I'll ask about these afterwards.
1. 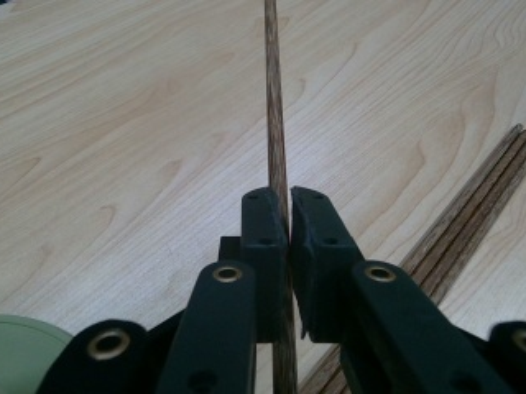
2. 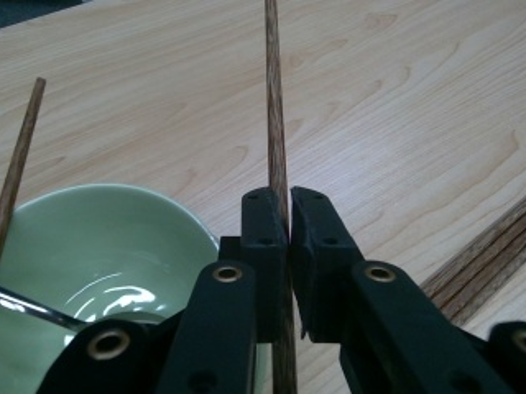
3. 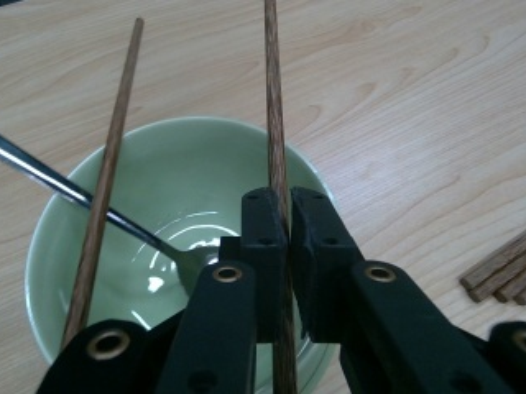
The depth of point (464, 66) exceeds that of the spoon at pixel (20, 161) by 152 mm.
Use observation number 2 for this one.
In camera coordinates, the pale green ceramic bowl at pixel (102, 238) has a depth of 174 mm.
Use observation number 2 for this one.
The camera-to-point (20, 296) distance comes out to 146 mm.
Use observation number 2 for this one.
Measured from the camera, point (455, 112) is 289 mm away.
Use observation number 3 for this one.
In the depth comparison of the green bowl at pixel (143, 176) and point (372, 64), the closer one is the green bowl at pixel (143, 176).
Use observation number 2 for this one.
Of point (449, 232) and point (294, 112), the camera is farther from point (294, 112).
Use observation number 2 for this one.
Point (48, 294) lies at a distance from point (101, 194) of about 62 mm.
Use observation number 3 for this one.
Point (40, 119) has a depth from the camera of 251 mm.
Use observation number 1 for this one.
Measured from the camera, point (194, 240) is 204 mm away.
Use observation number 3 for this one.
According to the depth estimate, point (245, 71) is 280 mm from the camera.
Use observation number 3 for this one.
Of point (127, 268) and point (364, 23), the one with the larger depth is point (364, 23).
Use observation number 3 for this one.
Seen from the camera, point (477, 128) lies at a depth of 257 mm.
